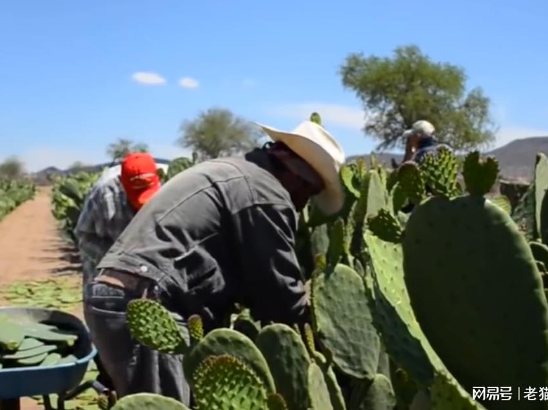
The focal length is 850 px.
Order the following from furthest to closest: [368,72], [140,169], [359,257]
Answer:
[368,72], [140,169], [359,257]

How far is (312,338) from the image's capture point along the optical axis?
2181 mm

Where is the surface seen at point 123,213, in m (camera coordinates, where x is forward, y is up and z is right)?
(4.14, -0.04, -0.74)

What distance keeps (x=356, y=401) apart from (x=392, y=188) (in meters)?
1.36

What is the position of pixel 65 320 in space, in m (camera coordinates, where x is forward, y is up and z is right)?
(3.82, -0.52, -0.94)

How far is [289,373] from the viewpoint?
2081 millimetres

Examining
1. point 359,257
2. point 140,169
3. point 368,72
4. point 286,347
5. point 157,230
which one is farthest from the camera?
point 368,72

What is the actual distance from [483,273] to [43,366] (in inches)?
87.2

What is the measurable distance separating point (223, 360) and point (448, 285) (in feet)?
1.40

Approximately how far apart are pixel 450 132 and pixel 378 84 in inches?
154

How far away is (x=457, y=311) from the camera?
5.10ft

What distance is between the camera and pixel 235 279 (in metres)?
2.74

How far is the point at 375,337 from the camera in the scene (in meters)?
2.25

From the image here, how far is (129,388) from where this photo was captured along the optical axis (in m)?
2.75

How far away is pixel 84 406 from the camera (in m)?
5.20

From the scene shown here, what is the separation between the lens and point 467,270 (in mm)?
1528

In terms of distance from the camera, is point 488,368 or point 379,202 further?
point 379,202

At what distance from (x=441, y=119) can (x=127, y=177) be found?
1432 inches

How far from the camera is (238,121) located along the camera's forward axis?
5764 centimetres

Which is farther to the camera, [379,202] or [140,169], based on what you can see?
[140,169]

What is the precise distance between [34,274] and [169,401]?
11.1m

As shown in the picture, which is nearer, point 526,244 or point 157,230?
point 526,244

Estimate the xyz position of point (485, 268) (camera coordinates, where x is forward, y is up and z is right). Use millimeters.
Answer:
(1512, -113, 373)
